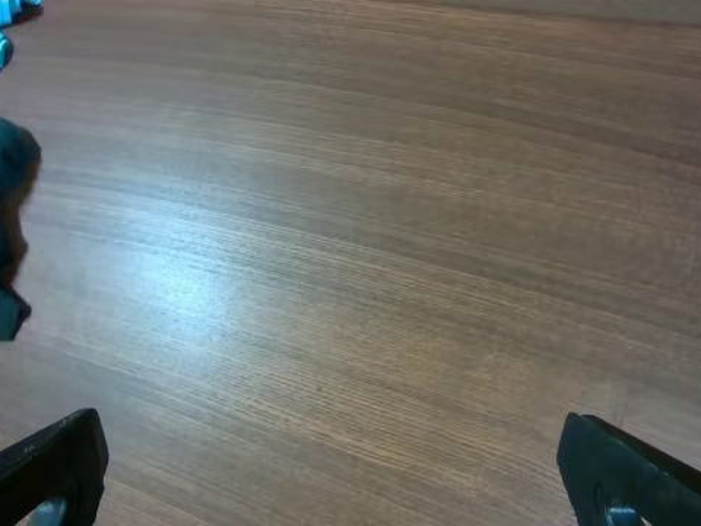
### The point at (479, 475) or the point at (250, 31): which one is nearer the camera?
the point at (479, 475)

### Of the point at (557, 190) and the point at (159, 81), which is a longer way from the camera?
the point at (159, 81)

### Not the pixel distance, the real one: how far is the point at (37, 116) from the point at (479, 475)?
about 52.9 centimetres

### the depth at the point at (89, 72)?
about 47.9 centimetres

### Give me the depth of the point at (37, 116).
about 47.8 centimetres

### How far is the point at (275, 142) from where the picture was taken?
about 41.7 centimetres

